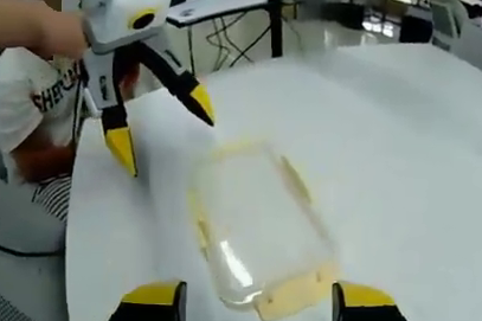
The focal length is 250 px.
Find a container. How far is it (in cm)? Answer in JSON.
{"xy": [255, 224], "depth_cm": 23.1}
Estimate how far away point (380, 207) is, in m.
0.230
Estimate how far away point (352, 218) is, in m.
0.225
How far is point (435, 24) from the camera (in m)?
1.454
